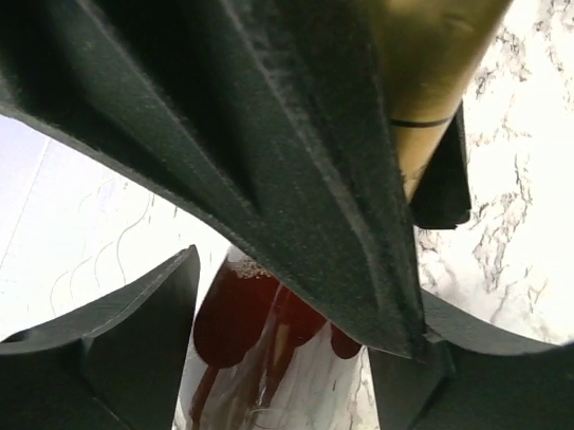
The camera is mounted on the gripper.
1. Find the depth of pixel (371, 280).
Roughly 7 cm.
2. Has pixel (520, 331) got more than 54 cm of space between it and the camera?
No.
3. Where along the depth axis is pixel (399, 257), counting from the camera?
Roughly 6 cm.
4. Pixel (269, 235): less than 3.4 cm from camera?
No.
